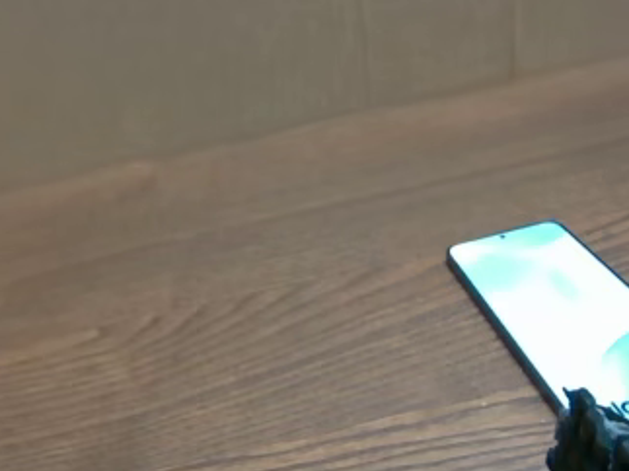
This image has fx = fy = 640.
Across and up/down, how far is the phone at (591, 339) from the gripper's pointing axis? right: 16.3 centimetres, down: 12.2 centimetres
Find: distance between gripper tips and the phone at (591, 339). 27.2 centimetres
